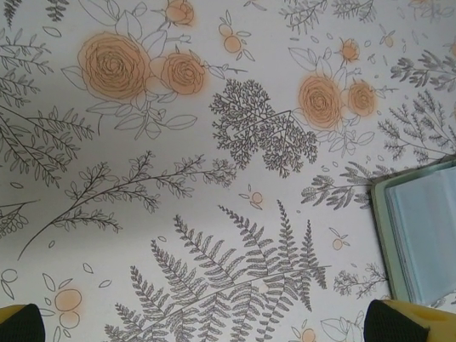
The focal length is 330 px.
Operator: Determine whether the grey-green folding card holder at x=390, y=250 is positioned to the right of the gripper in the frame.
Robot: Yep
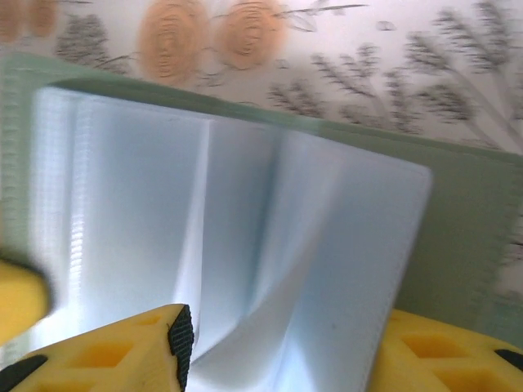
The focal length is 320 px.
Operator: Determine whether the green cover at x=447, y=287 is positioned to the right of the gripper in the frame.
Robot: Yep
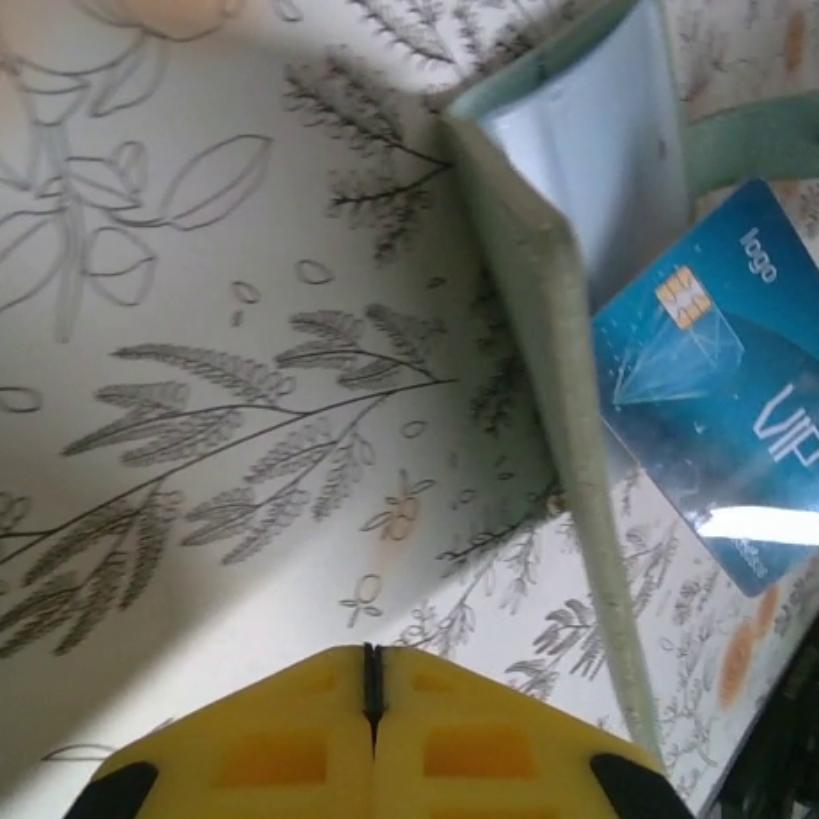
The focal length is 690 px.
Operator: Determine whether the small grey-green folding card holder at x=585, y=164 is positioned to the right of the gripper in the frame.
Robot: Yep
